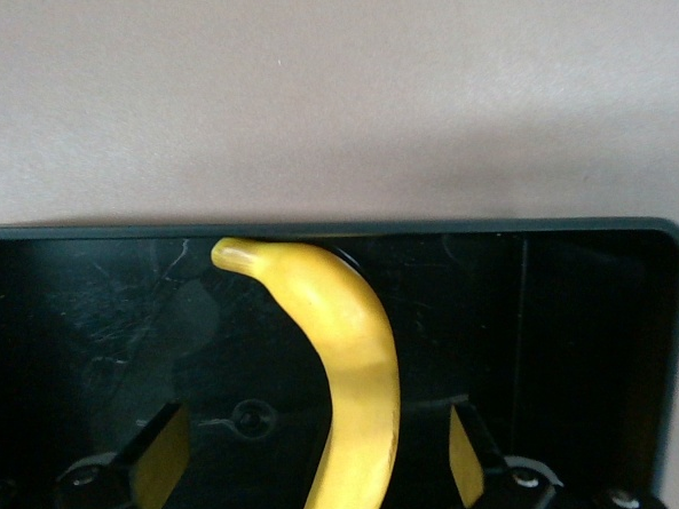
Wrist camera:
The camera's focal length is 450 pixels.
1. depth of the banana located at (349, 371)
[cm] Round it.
Roughly 20 cm.
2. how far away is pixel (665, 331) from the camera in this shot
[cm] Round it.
About 16 cm from the camera.
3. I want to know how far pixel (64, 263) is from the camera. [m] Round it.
The camera is 0.23 m from pixel (64, 263).
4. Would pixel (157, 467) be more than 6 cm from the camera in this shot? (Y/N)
Y
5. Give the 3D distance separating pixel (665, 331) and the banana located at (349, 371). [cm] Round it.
They're about 13 cm apart.
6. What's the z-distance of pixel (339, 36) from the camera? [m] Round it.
Pixel (339, 36) sits about 0.22 m away.
